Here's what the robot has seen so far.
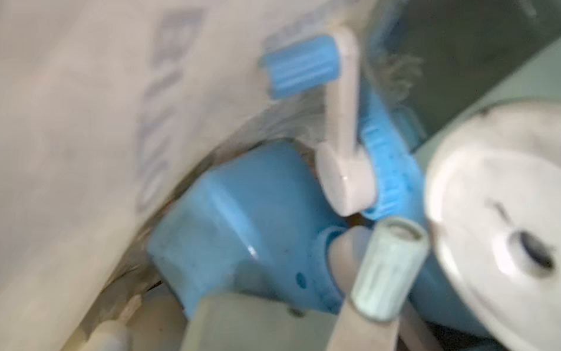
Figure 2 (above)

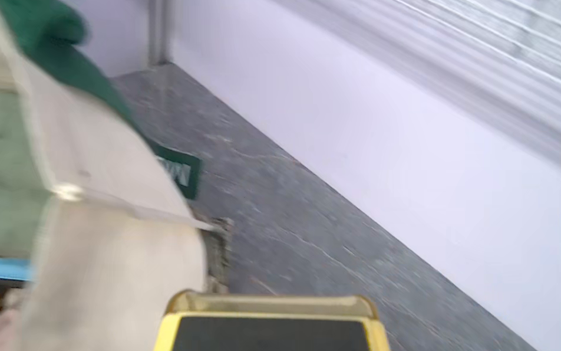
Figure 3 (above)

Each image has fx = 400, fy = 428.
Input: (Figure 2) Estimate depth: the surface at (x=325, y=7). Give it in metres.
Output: 0.099
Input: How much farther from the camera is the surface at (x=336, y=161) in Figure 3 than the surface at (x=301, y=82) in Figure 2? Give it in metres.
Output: 0.462
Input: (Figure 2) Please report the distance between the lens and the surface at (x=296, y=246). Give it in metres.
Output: 0.131
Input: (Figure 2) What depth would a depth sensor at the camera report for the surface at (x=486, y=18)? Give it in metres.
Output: 0.081
